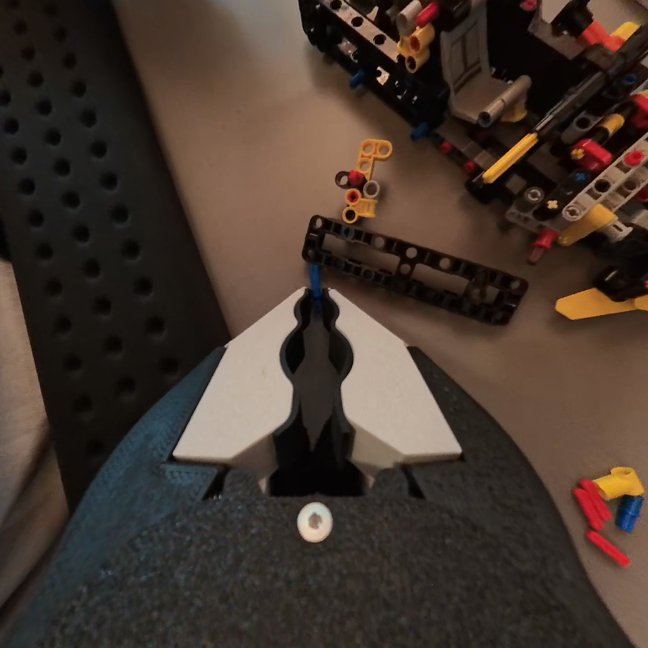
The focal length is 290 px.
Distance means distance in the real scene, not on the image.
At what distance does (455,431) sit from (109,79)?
25.2cm

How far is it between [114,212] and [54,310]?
0.06 meters

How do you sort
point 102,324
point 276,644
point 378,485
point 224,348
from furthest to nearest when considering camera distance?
point 102,324
point 224,348
point 378,485
point 276,644

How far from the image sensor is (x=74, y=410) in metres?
0.14

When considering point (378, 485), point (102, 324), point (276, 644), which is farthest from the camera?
point (102, 324)

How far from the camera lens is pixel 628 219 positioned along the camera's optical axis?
0.390 ft

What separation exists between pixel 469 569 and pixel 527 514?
19mm

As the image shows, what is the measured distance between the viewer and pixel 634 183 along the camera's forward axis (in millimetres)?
126

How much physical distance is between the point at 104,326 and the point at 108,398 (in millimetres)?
35

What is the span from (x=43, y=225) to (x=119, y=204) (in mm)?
44

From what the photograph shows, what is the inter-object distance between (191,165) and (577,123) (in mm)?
196

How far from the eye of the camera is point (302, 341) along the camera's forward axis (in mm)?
107

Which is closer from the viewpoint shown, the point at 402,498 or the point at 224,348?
the point at 402,498

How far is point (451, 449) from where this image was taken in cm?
6.6

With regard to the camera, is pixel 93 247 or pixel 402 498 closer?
pixel 402 498

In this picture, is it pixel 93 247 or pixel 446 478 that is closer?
pixel 446 478

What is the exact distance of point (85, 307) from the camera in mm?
146

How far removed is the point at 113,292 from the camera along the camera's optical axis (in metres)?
0.15

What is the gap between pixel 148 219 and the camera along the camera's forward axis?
0.498 feet

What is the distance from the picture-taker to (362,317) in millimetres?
110

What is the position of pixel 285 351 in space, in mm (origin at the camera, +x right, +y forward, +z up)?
(-13, 95, -9)

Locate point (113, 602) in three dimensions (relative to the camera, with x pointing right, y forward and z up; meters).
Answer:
(-0.030, 0.041, -0.039)

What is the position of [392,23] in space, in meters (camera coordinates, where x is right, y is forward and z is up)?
(0.035, 0.153, 0.159)
